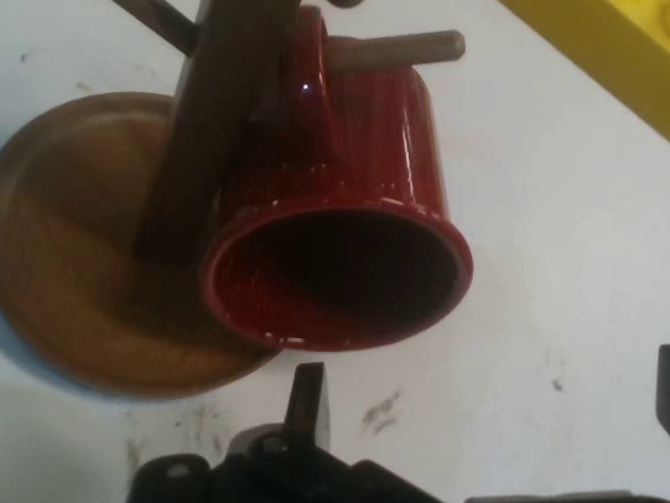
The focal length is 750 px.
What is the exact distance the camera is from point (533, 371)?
0.391 m

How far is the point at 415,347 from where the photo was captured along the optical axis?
1.223ft

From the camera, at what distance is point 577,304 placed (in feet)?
1.395

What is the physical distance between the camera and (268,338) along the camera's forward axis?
0.979 feet

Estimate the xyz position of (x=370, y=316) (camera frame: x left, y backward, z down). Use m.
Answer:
(-0.015, -0.314, 0.027)

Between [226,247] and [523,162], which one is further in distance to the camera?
[523,162]

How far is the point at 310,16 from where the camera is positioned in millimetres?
240

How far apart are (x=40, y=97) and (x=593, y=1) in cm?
61.5

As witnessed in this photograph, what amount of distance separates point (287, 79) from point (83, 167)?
0.146m

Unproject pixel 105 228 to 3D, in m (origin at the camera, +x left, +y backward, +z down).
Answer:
(0.101, -0.334, -0.010)

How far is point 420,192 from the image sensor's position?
0.252 metres

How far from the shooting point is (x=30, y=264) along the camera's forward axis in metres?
0.314

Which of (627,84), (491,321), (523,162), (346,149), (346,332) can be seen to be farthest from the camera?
(627,84)

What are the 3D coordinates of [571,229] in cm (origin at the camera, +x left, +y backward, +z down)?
(-14.3, -45.2, -1.3)

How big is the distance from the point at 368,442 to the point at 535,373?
106 mm

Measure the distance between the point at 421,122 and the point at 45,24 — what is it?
0.707 ft

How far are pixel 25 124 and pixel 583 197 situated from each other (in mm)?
323

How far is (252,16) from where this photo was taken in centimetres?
21.8

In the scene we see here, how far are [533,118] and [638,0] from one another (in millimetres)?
401

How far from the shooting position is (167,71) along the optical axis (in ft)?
1.301

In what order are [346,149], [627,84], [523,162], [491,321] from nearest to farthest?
1. [346,149]
2. [491,321]
3. [523,162]
4. [627,84]

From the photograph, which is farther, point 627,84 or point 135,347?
point 627,84

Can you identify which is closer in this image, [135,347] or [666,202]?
[135,347]
